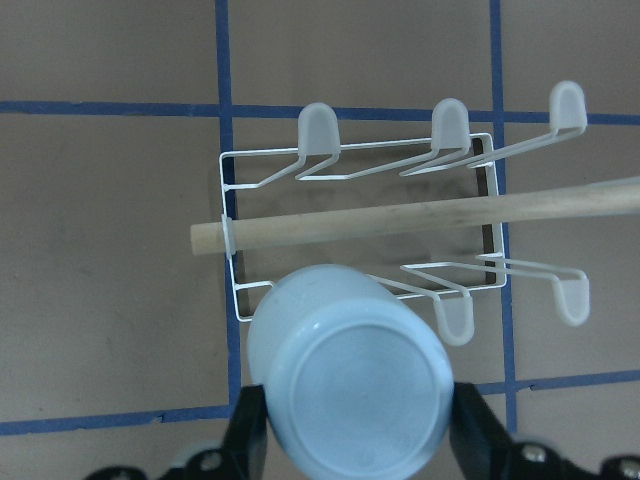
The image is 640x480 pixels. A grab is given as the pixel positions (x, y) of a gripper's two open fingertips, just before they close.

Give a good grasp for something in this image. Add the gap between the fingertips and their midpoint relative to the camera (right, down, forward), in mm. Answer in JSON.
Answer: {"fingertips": [[391, 321], [475, 300]], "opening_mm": 52, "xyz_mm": [64, 41, 266]}

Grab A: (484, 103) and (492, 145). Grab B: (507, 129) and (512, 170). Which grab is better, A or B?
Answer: B

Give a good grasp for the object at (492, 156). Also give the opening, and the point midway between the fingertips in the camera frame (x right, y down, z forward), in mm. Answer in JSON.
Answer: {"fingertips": [[477, 126], [505, 184]], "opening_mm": 56, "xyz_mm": [148, -74, 406]}

